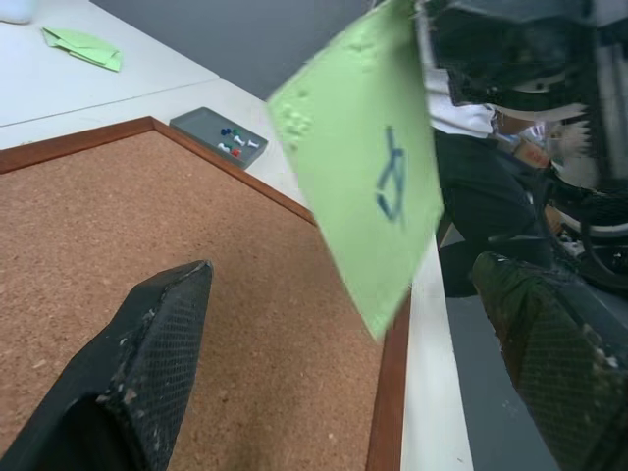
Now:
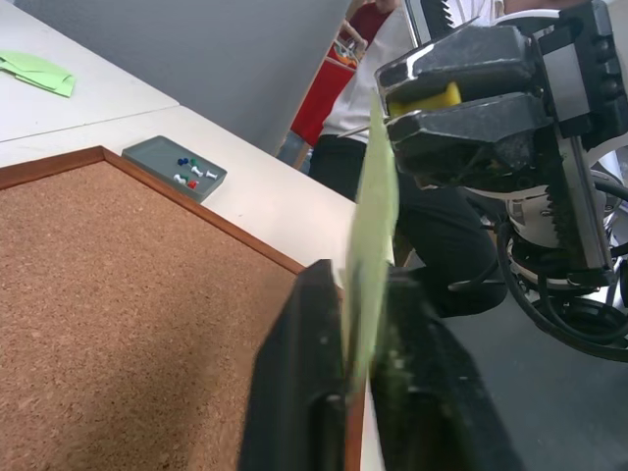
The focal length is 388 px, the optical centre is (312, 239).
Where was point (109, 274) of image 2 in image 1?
[165, 232]
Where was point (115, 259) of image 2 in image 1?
[169, 219]
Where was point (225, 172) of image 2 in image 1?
[266, 141]
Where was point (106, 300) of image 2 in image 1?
[163, 255]
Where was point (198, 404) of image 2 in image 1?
[251, 350]
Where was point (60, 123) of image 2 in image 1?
[112, 95]
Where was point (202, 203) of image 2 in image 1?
[246, 170]
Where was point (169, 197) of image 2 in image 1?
[215, 164]
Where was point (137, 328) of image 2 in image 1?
hidden
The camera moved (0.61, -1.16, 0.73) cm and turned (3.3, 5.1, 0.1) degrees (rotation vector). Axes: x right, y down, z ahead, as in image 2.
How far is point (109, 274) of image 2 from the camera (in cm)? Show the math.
In image 1: (165, 232)
Lens distortion: small
With the camera's turn undone = (165, 232) rotated by (-3.3, -5.1, -0.1) degrees = (124, 255)
Parallax in y = 255 − 274 = -19 px
Pixels from centre = 255 − 239 = 16 px
Depth = (focal length × move down − pixels from centre × move ahead) / parallax = (388 × (-1.16) − 16 × 0.73) / (-19) = (-450.08 − 11.68) / (-19) = -461.76 / (-19) = 24.3 cm
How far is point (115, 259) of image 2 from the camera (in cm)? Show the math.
In image 1: (169, 219)
Lens distortion: small
With the camera's turn undone = (169, 219) rotated by (-3.3, -5.1, -0.1) degrees = (129, 241)
Parallax in y = 241 − 259 = -18 px
Pixels from centre = 241 − 239 = 2 px
Depth = (focal length × move down − pixels from centre × move ahead) / parallax = (388 × (-1.16) − 2 × 0.73) / (-18) = (-450.08 − 1.46) / (-18) = -451.54 / (-18) = 25.1 cm
